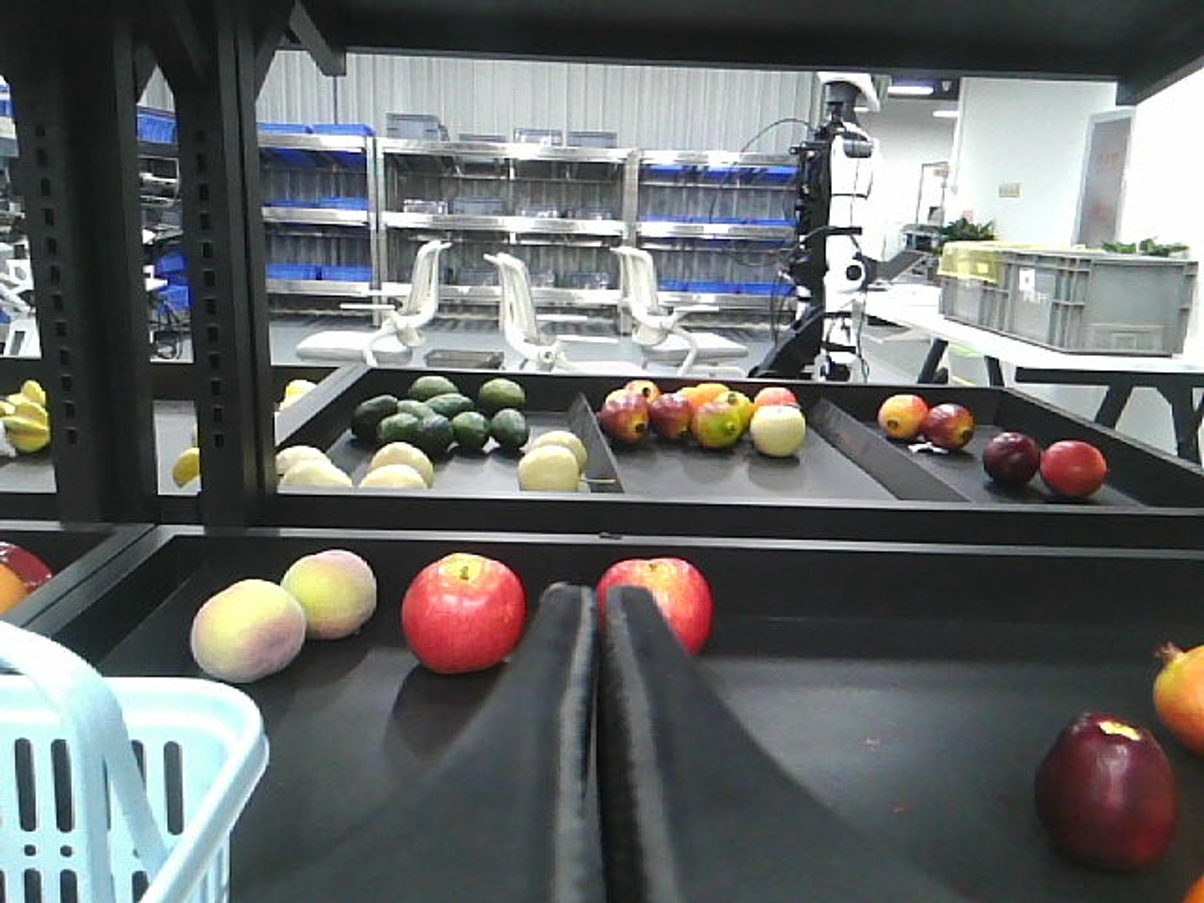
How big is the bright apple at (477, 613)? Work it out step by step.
Real span ≈ 9.7 cm
Edge pixels: (401, 613), (525, 613)
Span in the image = 525 − 401 = 124 px
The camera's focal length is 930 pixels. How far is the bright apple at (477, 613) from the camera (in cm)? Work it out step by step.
Depth = focal length × real span / span in the image = 930 × 9.7 / 124 = 72.8 cm
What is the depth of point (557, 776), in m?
0.07
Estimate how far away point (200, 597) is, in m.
0.82
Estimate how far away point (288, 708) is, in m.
0.69
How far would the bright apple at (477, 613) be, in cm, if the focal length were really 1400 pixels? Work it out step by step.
Depth = focal length × real span / span in the image = 1400 × 9.7 / 124 = 109.5 cm
